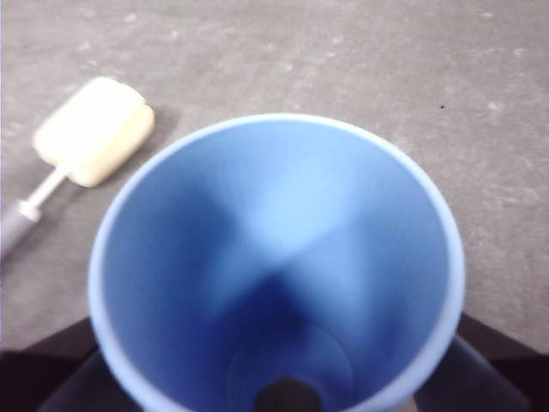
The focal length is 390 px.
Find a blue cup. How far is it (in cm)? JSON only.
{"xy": [280, 246], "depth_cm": 12.7}
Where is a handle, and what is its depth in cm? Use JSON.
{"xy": [21, 216], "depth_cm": 25.4}
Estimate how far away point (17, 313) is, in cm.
23.1
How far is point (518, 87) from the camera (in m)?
0.320
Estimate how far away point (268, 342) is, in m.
0.149
